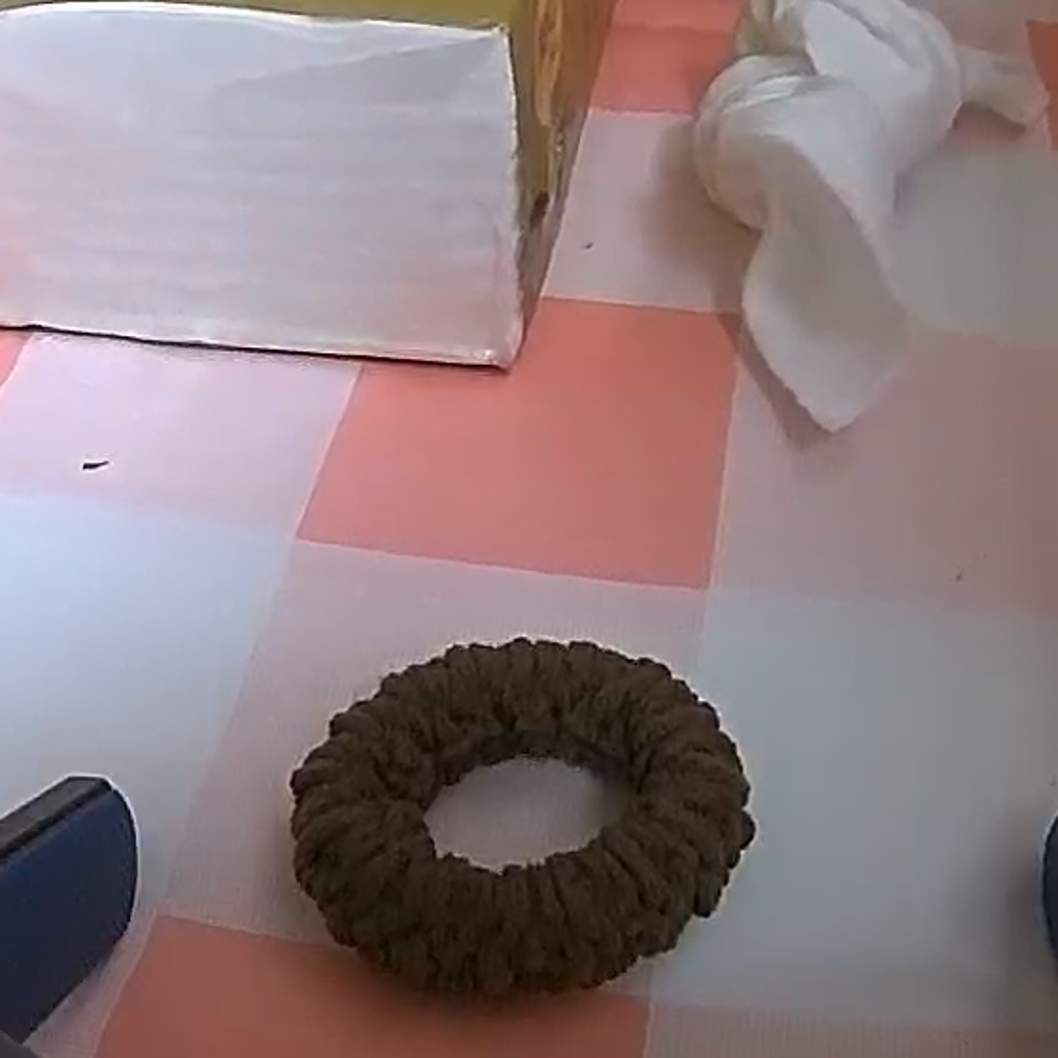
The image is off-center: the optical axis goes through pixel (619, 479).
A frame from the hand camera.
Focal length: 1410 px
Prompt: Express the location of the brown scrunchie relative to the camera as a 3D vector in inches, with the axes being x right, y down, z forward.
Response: (-0.1, 1.7, 5.3)

